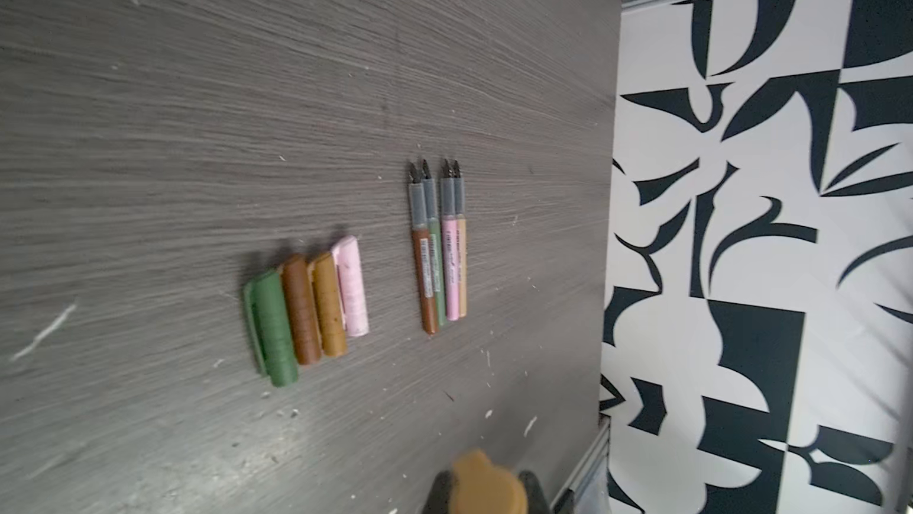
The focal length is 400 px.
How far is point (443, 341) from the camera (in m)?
0.341
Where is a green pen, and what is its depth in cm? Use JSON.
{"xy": [427, 177], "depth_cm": 29.5}
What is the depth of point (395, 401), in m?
0.300
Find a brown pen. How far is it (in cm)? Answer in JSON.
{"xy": [297, 280], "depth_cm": 21.3}
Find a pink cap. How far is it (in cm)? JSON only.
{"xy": [347, 261], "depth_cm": 23.9}
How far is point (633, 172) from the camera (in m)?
0.724
